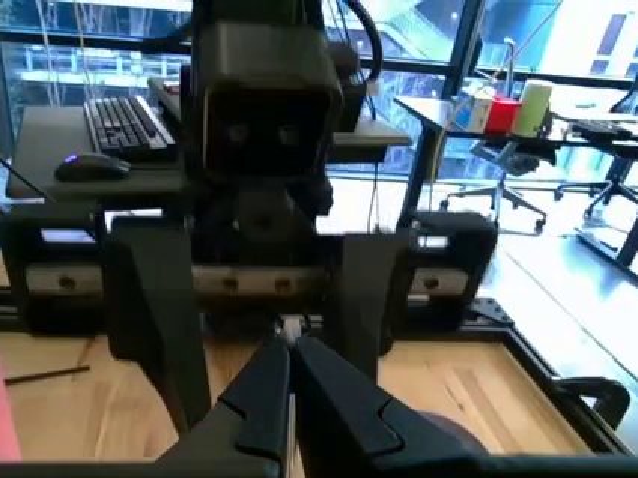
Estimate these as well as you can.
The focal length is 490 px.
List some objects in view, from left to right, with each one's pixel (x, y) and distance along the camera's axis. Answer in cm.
- black desk: [47, 136], 102.2 cm
- black computer mouse: [75, 167], 84.0 cm
- black keyboard: [128, 130], 102.2 cm
- cardboard box: [474, 105], 202.4 cm
- red box: [503, 113], 204.0 cm
- office chair: [510, 158], 306.9 cm
- black keyboard: [589, 130], 217.4 cm

